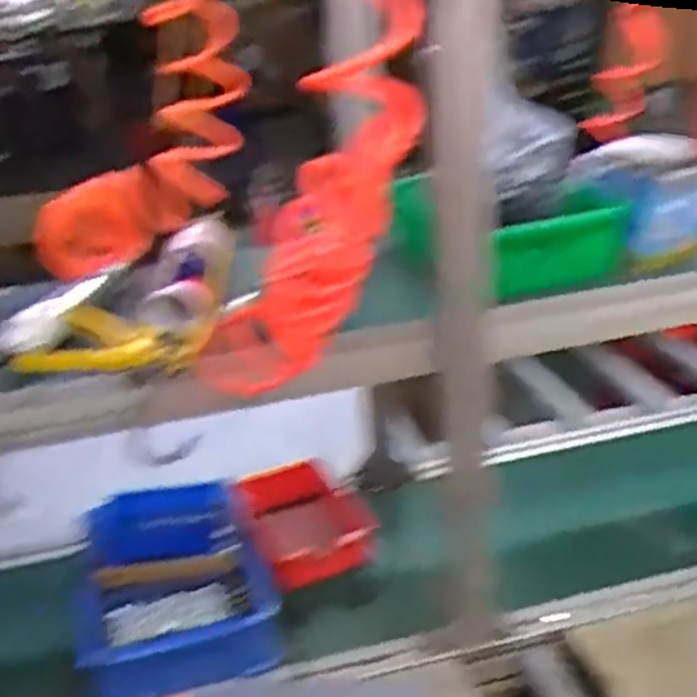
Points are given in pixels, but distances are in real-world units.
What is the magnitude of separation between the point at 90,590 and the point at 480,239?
2.002ft

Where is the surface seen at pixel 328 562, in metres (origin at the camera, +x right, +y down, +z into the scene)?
(-0.026, 0.272, 1.051)

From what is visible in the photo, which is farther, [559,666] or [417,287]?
[559,666]

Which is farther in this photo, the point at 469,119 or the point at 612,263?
the point at 612,263

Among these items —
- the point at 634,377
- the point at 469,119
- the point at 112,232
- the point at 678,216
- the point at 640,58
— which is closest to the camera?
the point at 469,119

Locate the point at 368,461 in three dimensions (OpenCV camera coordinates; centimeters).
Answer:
(3.0, 17.2, 126.3)

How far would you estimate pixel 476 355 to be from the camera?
810 millimetres

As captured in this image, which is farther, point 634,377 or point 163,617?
point 634,377

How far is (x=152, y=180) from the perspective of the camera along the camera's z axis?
110.1 centimetres

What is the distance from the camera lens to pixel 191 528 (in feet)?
3.716

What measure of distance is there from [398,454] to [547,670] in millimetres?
406

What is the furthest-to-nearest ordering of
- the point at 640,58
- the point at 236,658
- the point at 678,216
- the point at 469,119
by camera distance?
1. the point at 640,58
2. the point at 236,658
3. the point at 678,216
4. the point at 469,119

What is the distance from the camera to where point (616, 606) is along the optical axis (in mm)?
991

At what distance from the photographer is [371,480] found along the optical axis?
127.1 centimetres

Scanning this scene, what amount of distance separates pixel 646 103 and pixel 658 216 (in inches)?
47.24

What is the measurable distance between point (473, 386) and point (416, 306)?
10.1cm

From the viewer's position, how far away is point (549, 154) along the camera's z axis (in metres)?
0.865

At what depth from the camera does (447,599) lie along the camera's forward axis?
3.174 ft

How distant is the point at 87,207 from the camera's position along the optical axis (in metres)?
1.040

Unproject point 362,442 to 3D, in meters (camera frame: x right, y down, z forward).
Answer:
(0.020, 0.141, 1.250)

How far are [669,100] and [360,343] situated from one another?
143.1 centimetres

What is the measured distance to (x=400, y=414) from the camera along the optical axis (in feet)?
4.096

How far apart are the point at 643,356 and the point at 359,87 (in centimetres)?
120.8
